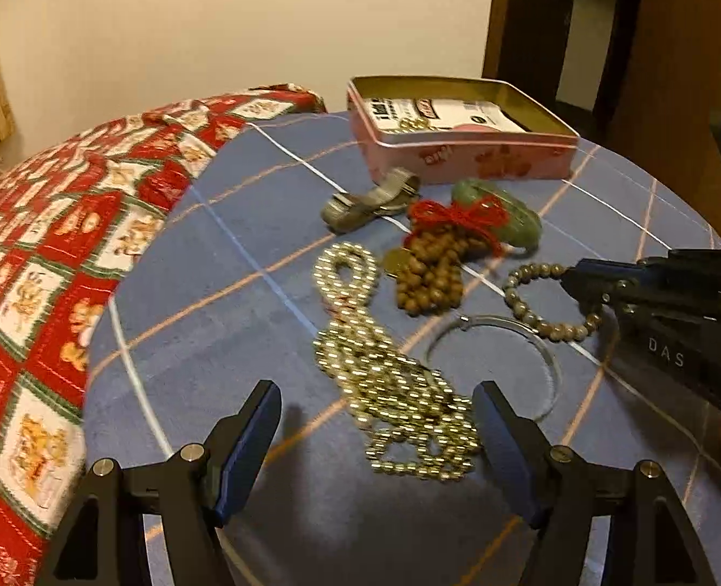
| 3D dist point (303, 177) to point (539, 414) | 230 millimeters |
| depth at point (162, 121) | 370 millimeters |
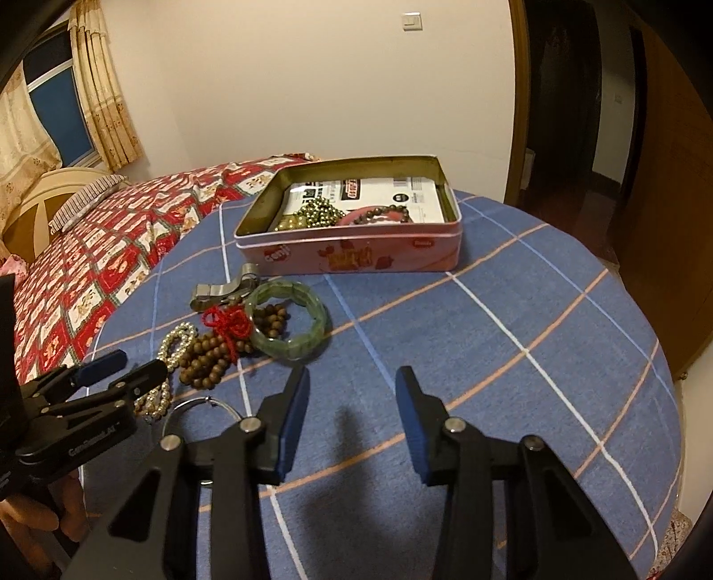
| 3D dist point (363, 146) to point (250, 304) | 1367 millimeters |
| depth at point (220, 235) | 309 millimeters |
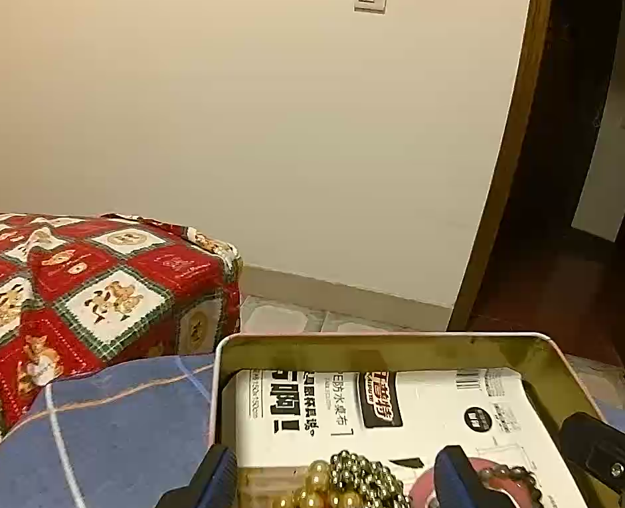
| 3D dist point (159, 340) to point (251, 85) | 1039 millimeters |
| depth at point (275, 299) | 1467 millimeters |
